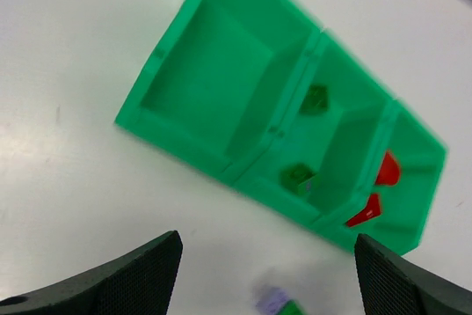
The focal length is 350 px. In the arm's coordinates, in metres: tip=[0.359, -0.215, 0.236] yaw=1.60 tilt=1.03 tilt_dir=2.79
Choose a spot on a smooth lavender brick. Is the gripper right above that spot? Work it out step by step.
Smooth lavender brick: pixel (272, 303)
Where the gripper would land: (154, 221)
Error right in the image ≈ 0.111 m
Error up in the image ≈ -0.083 m
Image right, in the arm's axes = (cos(yaw), sin(yaw)) = (cos(1.60), sin(1.60)) = (-0.029, 1.000)
Image up, in the arm's axes = (-sin(yaw), cos(yaw)) = (-1.000, -0.029)
Move = error right × image right + error up × image up = 0.111 × (-0.029, 1.000) + (-0.083) × (-1.000, -0.029) = (0.080, 0.113) m
Goal = tip + move = (0.359, -0.215) + (0.080, 0.113) = (0.439, -0.102) m
Distance to move = √(0.080² + 0.113²) = 0.138 m
Lined up (within 0.02 m)? 0.138 ≥ 0.02, so no
